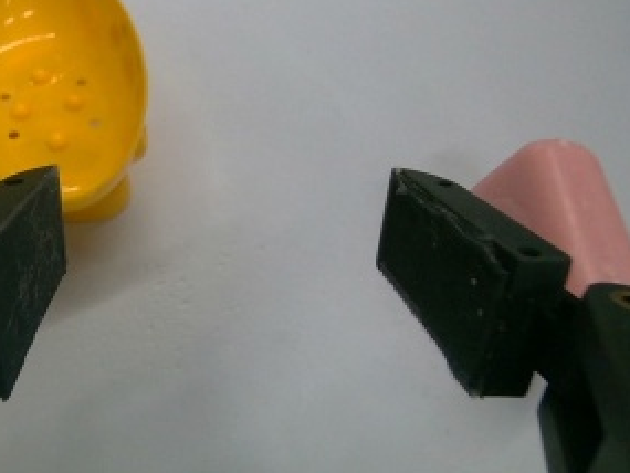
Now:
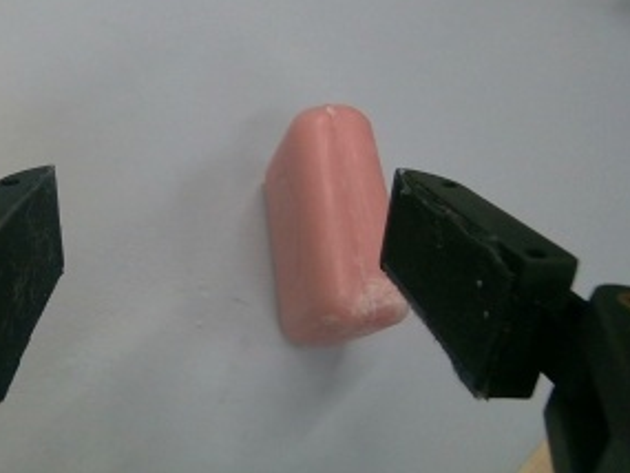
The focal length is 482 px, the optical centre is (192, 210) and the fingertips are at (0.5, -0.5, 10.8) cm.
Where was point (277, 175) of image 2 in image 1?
[494, 195]
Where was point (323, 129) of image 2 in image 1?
[557, 157]
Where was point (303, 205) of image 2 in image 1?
[539, 218]
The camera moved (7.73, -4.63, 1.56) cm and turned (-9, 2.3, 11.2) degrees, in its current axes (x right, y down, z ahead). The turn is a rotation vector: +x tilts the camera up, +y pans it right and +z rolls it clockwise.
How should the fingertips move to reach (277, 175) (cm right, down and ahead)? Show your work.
Match in image 1: (494, 195)
Lens distortion: small
Without the rotation = (494, 195) rotated by (9, -2.3, -11.2) degrees = (459, 63)
Disparity in x = 459 − 277 = 182 px
Pixels from centre = 459 − 192 = 267 px
Depth = (focal length × move right − pixels from centre × move ahead) ÷ disparity = (482 × 7.73 − 267 × 1.56) ÷ 182 = (3725.86 − 416.52) ÷ 182 = 3309.34 ÷ 182 = 18.2 cm
Right of the camera = (x − centre x) × depth ÷ focal length = (277 − 192) × 18.2 ÷ 482 = 3.2 cm
Down from the camera = (y − centre y) × depth ÷ focal length = (175 − 210) × 18.2 ÷ 482 = -1.3 cm
Offset = (right, down, depth) − fingertips = (3.2, -1.3, 18.2) − (0.5, -0.5, 10.8) = (2.7, -0.8, 7.4) cm
Between the fingers? no
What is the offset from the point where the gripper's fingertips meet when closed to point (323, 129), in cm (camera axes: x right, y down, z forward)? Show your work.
Match in image 1: (557, 157)
Lens distortion: small
Without the rotation = (557, 157) rotated by (9, -2.3, -11.2) degrees = (517, 12)
Disparity in x = 517 − 323 = 194 px
Pixels from centre = 517 − 192 = 325 px
Depth = (focal length × move right − pixels from centre × move ahead) ÷ disparity = (482 × 7.73 − 325 × 1.56) ÷ 194 = (3725.86 − 507) ÷ 194 = 3218.86 ÷ 194 = 16.6 cm
Right of the camera = (x − centre x) × depth ÷ focal length = (323 − 192) × 16.6 ÷ 482 = 4.5 cm
Down from the camera = (y − centre y) × depth ÷ focal length = (129 − 210) × 16.6 ÷ 482 = -2.8 cm
Offset = (right, down, depth) − fingertips = (4.5, -2.8, 16.6) − (0.5, -0.5, 10.8) = (4.0, -2.3, 5.8) cm
Between the fingers? no
